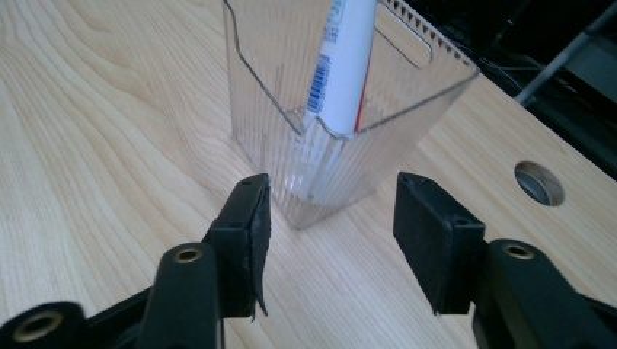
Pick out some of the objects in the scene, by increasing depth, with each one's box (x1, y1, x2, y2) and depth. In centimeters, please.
- white tube: [303, 0, 377, 135], 17.2 cm
- clear plastic container: [224, 0, 479, 228], 18.6 cm

